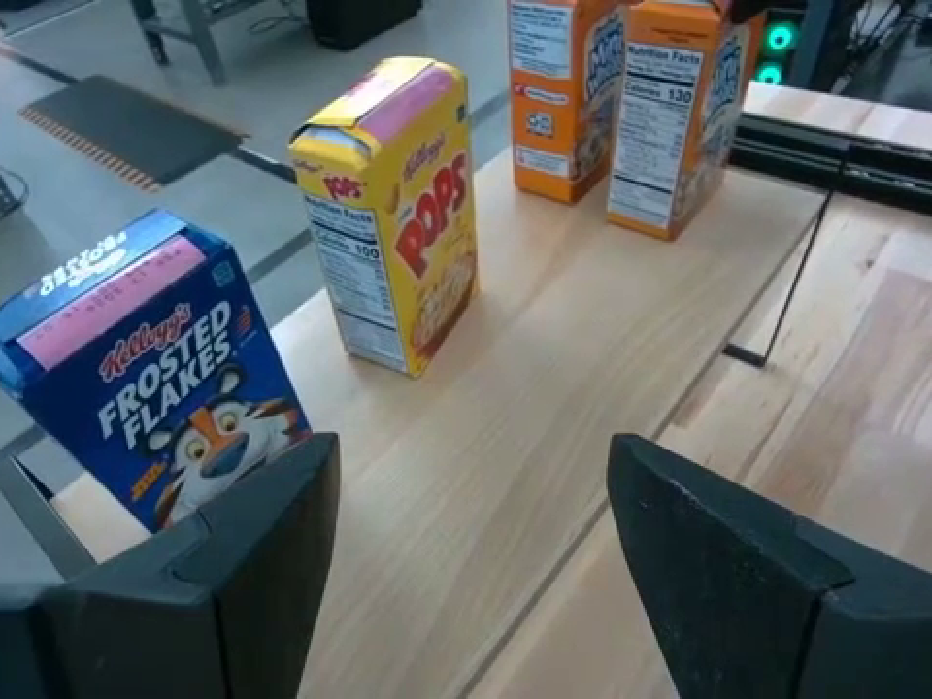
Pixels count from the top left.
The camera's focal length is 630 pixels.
<question>To centre the blue cereal box at (125, 348) by trimming the frame, which side should I trim, right or left?</question>
<answer>Right</answer>
<question>Suppose the photo fades out column by column, beginning on the left. Is the blue cereal box at (125, 348) gone before the middle of the picture?</question>
<answer>Yes</answer>
